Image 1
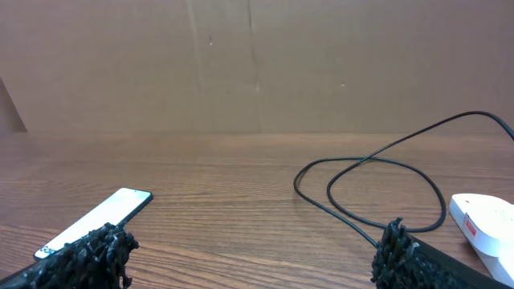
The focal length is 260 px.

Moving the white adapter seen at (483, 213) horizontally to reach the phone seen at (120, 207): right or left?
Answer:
Left.
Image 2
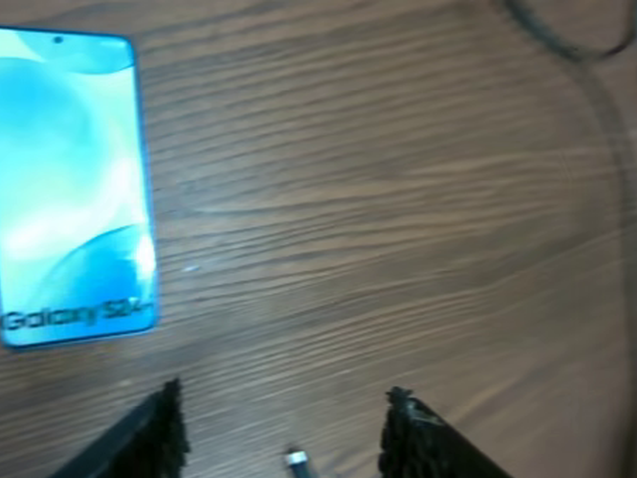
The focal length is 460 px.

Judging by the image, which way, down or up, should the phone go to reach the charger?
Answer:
Down.
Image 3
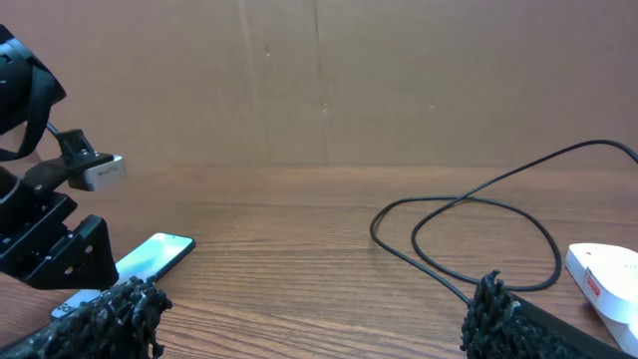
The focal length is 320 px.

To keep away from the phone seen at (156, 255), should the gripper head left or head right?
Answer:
Right.
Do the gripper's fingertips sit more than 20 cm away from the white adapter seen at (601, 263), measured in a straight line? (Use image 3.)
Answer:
Yes.
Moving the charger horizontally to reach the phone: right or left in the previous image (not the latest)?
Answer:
Left.
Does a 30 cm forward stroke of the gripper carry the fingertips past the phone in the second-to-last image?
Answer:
Yes.
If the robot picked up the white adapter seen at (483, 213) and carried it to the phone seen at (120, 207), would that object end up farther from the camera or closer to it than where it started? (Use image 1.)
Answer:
Farther.
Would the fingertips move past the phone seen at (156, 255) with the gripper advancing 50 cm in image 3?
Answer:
Yes.
